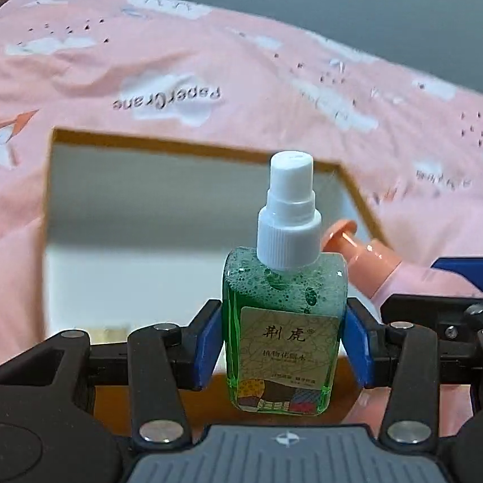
Camera distance of the green patterned bottle? Roughly is fine.
Around 13 cm.
Measure the width of the green patterned bottle from the image. Roughly is fine.
The green patterned bottle: about 4 cm.
